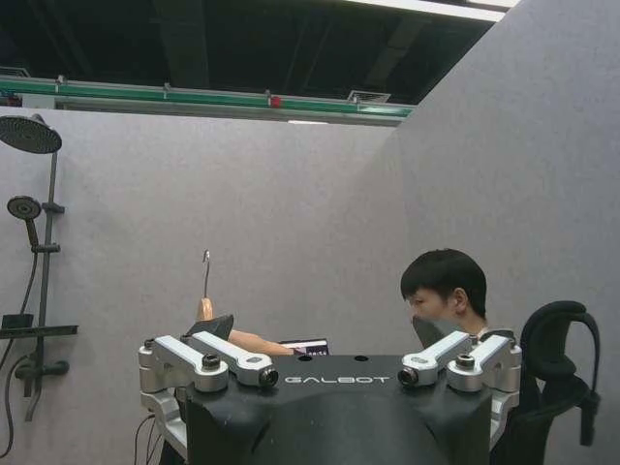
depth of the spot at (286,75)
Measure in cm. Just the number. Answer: 411.9
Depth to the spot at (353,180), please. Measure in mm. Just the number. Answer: 1891
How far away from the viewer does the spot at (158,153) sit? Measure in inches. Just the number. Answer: 64.1
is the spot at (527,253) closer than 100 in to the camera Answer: yes
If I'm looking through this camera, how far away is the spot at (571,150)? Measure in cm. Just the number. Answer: 99.7
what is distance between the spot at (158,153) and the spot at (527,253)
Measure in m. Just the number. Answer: 1.619
